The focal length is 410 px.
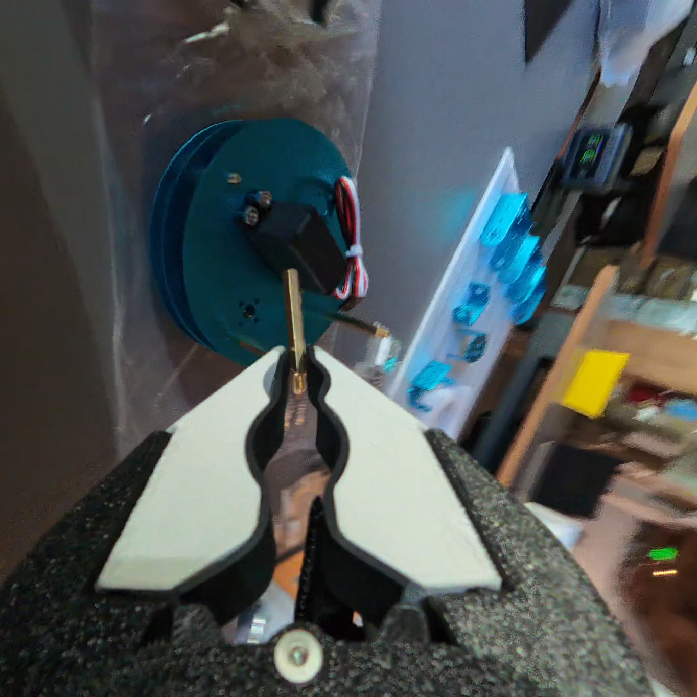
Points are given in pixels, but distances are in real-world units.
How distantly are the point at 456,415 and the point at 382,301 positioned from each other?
283 mm

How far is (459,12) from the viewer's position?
1.147ft

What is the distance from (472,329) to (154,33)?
46.9cm

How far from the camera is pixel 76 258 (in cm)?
17.4

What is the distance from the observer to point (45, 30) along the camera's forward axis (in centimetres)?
15.1

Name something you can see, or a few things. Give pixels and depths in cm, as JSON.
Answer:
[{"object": "brass standoff", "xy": [297, 322], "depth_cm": 15.3}, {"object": "servo", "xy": [301, 242], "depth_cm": 18.0}]

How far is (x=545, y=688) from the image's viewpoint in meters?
0.050

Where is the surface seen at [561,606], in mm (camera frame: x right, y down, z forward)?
(31, 38, 61)

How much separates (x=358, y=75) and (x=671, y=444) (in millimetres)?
5150

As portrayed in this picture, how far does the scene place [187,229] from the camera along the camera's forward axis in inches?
6.68

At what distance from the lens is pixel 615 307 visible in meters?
3.997

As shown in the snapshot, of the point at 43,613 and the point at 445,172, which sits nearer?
the point at 43,613

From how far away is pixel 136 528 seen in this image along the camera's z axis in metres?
0.065

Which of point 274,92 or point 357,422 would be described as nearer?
point 357,422

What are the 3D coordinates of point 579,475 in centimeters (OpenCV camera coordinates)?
(111.8, 65.1, 211.4)

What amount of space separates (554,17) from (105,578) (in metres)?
0.602

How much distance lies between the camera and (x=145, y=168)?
0.190 meters
